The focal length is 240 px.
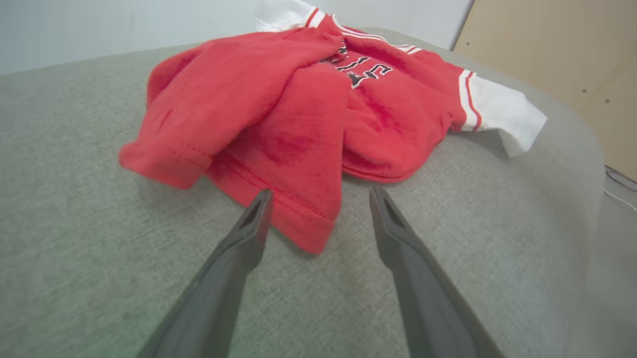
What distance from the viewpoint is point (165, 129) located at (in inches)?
4.00

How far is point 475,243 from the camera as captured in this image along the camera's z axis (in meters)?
0.142

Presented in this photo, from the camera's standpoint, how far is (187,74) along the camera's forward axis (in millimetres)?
126

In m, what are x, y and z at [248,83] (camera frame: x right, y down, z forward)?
(-0.034, -0.051, 0.114)

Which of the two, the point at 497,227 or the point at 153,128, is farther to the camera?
the point at 497,227

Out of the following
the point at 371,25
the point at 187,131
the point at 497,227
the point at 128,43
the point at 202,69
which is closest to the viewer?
the point at 187,131

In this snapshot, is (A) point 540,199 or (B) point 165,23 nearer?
(A) point 540,199

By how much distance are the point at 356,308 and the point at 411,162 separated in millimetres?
102

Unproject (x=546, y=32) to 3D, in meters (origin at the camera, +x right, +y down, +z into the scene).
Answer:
(0.835, -0.577, 0.822)

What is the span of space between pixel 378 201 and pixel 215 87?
0.300ft

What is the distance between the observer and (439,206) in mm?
154

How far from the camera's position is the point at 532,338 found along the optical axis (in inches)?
4.30

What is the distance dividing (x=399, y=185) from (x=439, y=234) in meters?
0.038

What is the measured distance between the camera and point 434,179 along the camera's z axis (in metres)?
0.169

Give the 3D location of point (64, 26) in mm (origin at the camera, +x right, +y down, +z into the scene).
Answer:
(-368, -239, 320)

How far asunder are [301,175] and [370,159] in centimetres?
4.6

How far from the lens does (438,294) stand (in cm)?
6.1

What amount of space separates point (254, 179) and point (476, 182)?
16.1 centimetres

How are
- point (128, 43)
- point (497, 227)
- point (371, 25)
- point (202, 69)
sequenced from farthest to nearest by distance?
point (371, 25) → point (128, 43) → point (497, 227) → point (202, 69)

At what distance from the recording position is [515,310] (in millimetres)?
118

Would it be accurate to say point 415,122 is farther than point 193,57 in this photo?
Yes

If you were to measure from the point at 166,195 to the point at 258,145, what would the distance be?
2.03 inches

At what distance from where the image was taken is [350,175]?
15.1 cm
